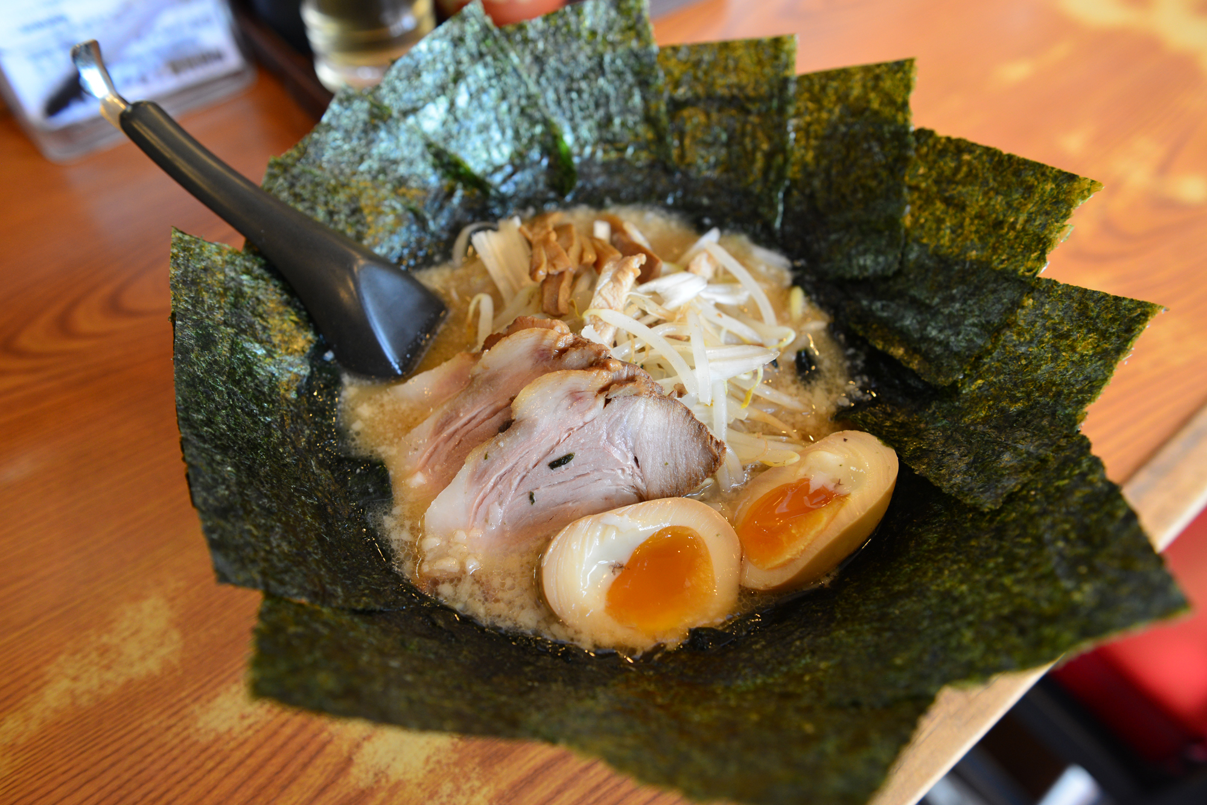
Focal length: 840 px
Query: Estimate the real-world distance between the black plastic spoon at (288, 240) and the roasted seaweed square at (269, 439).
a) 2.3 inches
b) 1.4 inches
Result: a
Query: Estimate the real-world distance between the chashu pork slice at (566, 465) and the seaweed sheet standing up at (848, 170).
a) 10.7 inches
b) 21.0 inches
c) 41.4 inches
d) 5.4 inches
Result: d
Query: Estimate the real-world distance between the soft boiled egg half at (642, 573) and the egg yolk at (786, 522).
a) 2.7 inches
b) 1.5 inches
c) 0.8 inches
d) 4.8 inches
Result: b
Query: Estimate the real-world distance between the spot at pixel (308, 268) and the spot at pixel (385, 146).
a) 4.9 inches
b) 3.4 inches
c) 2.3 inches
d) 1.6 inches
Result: c
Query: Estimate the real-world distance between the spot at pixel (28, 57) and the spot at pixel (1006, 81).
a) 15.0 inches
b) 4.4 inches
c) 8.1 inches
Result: a
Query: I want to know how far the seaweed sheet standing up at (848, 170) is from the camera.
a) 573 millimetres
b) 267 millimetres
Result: b
